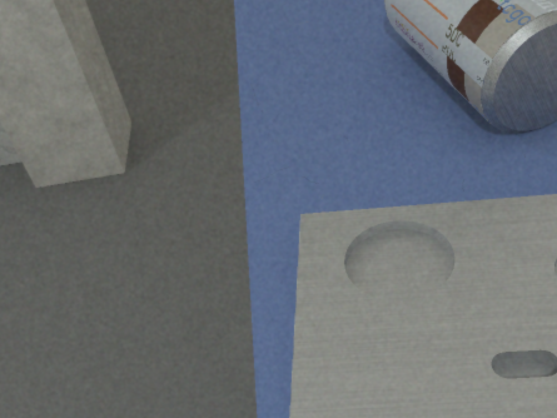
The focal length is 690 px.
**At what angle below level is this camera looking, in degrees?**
41 deg.

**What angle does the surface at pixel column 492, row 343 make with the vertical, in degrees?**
90 deg.

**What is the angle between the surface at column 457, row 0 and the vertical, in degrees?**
51 deg.

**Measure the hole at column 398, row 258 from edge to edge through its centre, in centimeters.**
4.8 centimetres.

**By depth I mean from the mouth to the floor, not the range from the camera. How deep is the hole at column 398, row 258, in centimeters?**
0.6 centimetres.

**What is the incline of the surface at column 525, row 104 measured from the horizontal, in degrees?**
90 deg.

